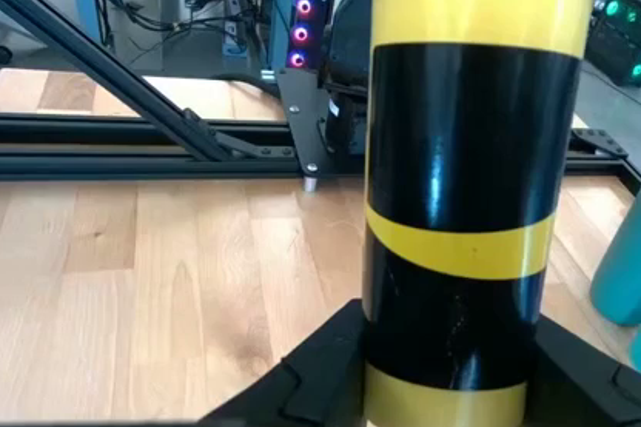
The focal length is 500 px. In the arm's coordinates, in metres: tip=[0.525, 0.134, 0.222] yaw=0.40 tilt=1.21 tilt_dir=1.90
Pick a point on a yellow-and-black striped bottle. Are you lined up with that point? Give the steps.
Yellow-and-black striped bottle: at (478, 30)
Going straight down, the gripper lands at: (440, 322)
Gap right in the image ≈ -0.011 m, ignoring height (the point only appears right of the landing spot because of the viewpoint)
Gap up in the image ≈ -0.001 m
Image right, in the arm's axes = (cos(yaw), sin(yaw)) = (cos(0.40), sin(0.40)) = (0.921, 0.389)
Image up, in the arm's axes = (-sin(yaw), cos(yaw)) = (-0.389, 0.921)
Move = gap right × image right + gap up × image up = -0.011 × (0.921, 0.389) + (-0.001) × (-0.389, 0.921) = (-0.010, -0.005) m
New position = tip + move = (0.525, 0.134) + (-0.010, -0.005) = (0.515, 0.129) m
Length of the move = √((-0.010)² + (-0.005)²) = 0.011 m
Lined up (within 0.02 m)? 0.011 < 0.02, so yes
